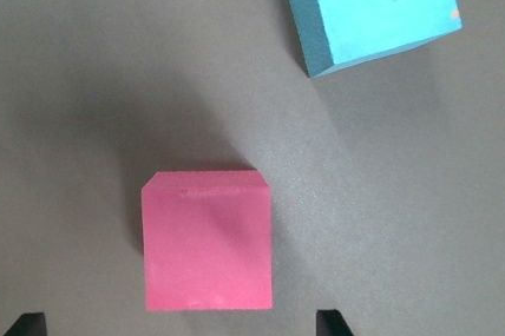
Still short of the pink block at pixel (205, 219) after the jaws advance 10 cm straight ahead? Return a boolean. False
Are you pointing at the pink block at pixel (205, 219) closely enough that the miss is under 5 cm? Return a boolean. True
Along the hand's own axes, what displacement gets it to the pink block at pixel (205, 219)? Right 0.8 cm, up 2.2 cm and forward 4.8 cm
